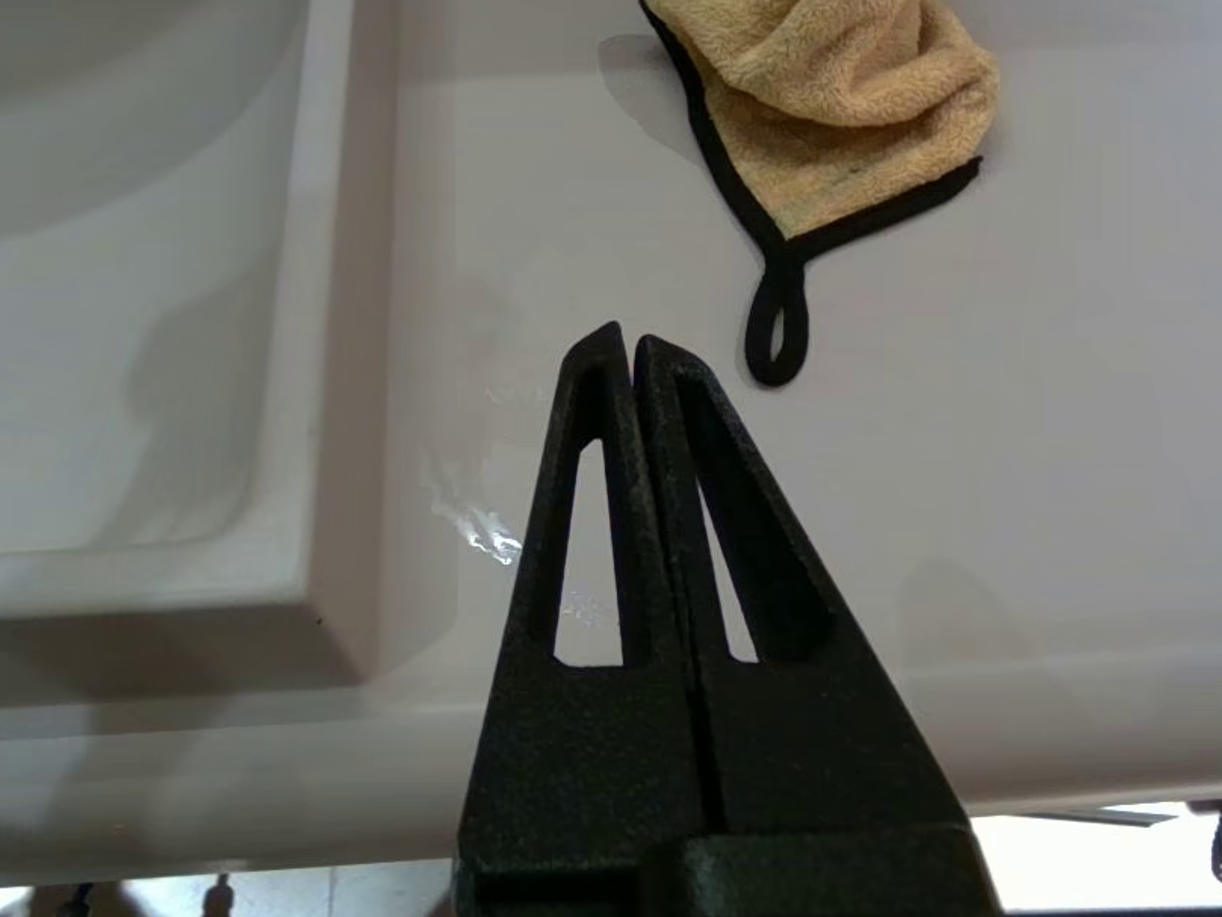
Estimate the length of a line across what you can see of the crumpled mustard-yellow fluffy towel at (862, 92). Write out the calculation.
Real size ≈ 10.4 cm
Endpoints: (699, 141), (991, 54)
Size in the image = √((991 − 699)² + (141 − 54)²) = 305 px
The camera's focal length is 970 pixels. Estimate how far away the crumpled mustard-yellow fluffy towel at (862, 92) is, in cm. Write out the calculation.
Distance from the camera = focal length × real size / size in the image = 970 × 10.4 / 305 = 33.1 cm
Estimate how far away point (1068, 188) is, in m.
0.34
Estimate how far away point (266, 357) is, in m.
0.26
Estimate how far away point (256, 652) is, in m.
0.24
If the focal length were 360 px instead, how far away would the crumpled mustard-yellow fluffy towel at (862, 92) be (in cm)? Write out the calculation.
Distance from the camera = focal length × real size / size in the image = 360 × 10.4 / 305 = 12.3 cm
